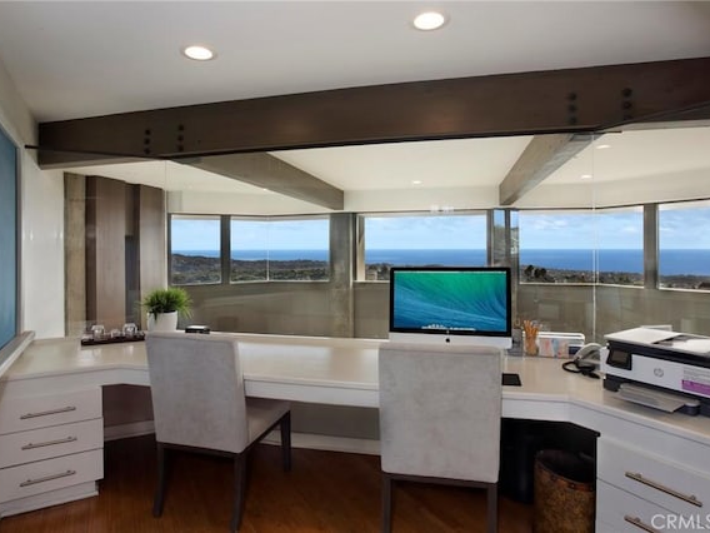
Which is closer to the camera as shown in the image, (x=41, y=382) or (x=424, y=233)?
(x=41, y=382)

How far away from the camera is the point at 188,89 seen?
2.26 metres

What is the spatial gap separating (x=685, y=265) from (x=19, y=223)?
438 cm

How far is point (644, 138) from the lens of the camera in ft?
8.00

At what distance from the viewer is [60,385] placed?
208 centimetres

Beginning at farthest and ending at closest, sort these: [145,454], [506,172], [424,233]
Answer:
[424,233]
[506,172]
[145,454]

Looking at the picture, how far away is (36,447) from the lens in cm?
200

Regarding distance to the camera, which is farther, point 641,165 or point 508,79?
point 641,165

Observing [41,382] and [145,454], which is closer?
[41,382]

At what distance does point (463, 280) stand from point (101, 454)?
2243mm

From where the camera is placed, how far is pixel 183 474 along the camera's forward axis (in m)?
2.43

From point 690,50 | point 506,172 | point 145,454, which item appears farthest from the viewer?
point 506,172

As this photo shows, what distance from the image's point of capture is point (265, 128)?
2372mm

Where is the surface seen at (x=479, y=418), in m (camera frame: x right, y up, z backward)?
(0.50, -0.62, -1.62)

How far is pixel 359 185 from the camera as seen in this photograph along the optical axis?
462 cm

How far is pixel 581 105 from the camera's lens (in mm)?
2037

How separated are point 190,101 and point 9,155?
42.0 inches

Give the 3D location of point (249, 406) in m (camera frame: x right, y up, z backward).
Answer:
(-0.59, -0.78, -2.20)

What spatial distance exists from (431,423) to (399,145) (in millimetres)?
1872

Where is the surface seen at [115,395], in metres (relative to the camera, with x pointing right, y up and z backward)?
(-1.75, -0.95, -2.83)

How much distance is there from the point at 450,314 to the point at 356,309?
2.60m

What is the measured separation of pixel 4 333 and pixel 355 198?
364 centimetres

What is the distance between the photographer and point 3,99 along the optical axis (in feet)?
6.52
